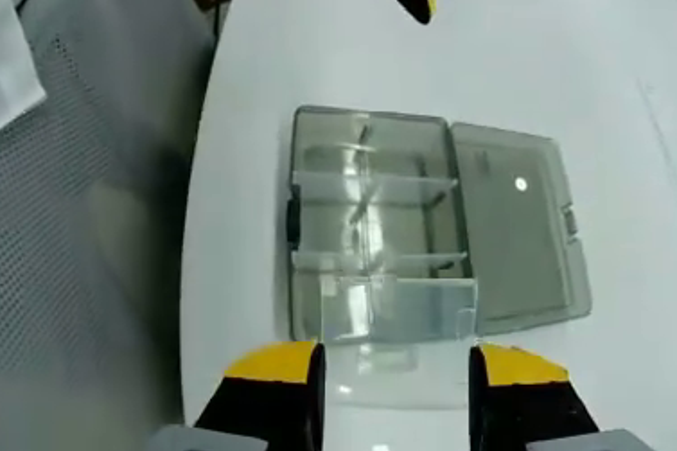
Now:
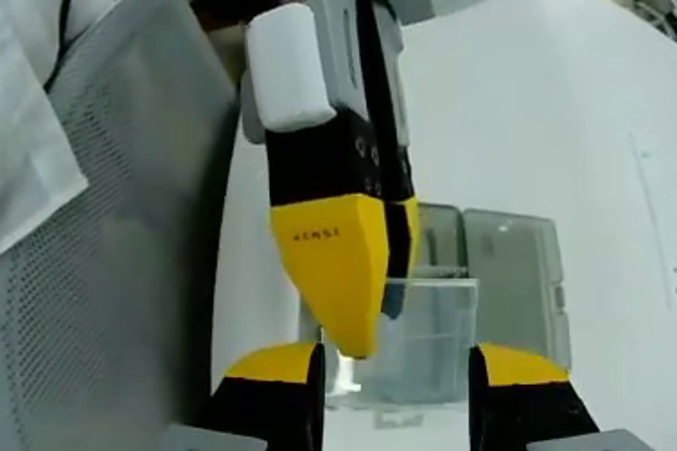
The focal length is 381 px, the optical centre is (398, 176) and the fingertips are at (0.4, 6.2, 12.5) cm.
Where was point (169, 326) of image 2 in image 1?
[139, 272]
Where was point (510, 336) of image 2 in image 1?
[516, 271]
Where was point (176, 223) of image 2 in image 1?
[148, 164]
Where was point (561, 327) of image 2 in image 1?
[575, 258]
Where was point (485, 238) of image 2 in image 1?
[479, 155]
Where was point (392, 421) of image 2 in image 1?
[384, 364]
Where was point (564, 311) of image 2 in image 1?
[577, 239]
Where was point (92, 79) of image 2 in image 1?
[62, 5]
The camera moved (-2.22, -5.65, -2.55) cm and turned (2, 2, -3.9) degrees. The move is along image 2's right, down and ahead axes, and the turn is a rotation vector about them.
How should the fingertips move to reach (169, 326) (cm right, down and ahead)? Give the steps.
Same point in image 1: (139, 272)
Lens distortion: too large to triangulate
Depth by eye ≈ 23.1 cm
Right of the camera ≈ -17.1 cm
Down from the camera ≈ 11.1 cm
Offset = (right, down, depth) - fingertips = (-17.1, 11.1, 23.1) - (0.4, 6.2, 12.5) = (-17.5, 4.9, 10.6) cm
Between the fingers? no
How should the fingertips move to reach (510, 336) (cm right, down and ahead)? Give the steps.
Same point in image 1: (516, 271)
Lens distortion: too large to triangulate
Depth by eye ≈ 30.5 cm
Right of the camera ≈ 9.9 cm
Down from the camera ≈ 14.1 cm
Offset = (right, down, depth) - fingertips = (9.9, 14.1, 30.5) - (0.4, 6.2, 12.5) = (9.5, 7.9, 18.0) cm
Between the fingers? no
